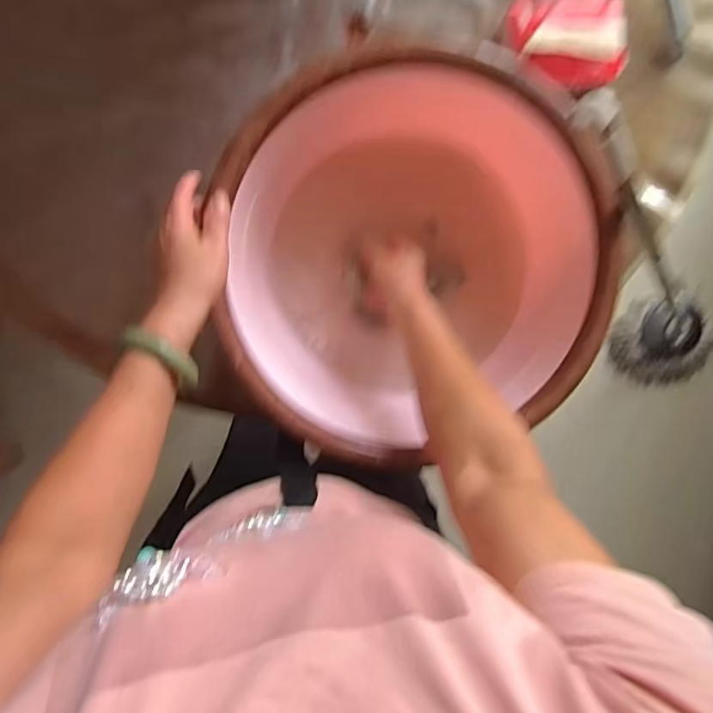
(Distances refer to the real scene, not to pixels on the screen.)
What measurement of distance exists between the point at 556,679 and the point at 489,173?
1.782ft

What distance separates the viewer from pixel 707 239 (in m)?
1.432

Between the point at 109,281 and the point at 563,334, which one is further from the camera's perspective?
the point at 109,281

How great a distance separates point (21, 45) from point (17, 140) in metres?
0.105

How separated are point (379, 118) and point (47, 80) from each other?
40.0cm

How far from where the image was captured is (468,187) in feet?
2.074

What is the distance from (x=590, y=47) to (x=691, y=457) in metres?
1.262

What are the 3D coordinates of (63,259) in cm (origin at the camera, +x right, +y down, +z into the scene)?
(-37.9, -12.5, 68.1)

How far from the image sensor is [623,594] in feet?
0.884

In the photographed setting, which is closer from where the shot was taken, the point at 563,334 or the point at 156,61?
the point at 563,334

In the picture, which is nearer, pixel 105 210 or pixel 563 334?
pixel 563 334

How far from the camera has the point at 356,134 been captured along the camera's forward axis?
0.610 metres

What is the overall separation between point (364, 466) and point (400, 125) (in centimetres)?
38.9

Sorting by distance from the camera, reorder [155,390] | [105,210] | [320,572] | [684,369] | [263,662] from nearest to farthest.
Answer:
[263,662] → [320,572] → [155,390] → [105,210] → [684,369]

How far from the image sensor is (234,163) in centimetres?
49.1

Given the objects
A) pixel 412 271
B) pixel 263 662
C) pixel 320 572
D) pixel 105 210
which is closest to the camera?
pixel 263 662

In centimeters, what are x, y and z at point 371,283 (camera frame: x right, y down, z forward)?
(1.7, -8.1, 58.7)

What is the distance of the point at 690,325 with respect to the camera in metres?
1.262

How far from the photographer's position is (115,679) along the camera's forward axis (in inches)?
7.97

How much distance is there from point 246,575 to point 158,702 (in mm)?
62

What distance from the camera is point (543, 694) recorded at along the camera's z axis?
7.78 inches

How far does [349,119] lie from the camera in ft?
1.968

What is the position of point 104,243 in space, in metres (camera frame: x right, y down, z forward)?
(-0.333, -0.149, 0.695)
